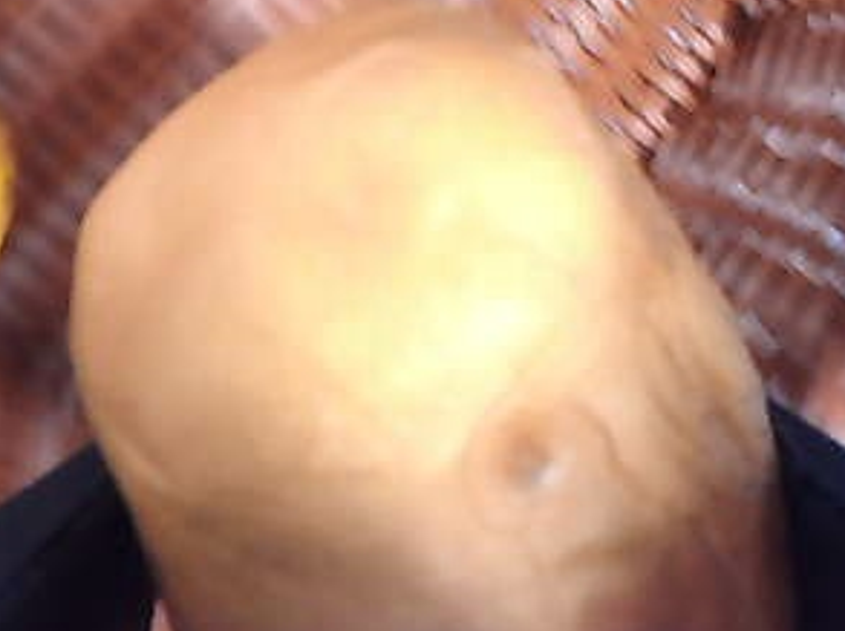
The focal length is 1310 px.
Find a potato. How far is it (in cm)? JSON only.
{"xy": [422, 387], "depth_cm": 9.4}
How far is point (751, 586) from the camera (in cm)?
11.0
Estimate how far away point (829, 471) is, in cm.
11.8
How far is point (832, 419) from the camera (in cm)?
21.0
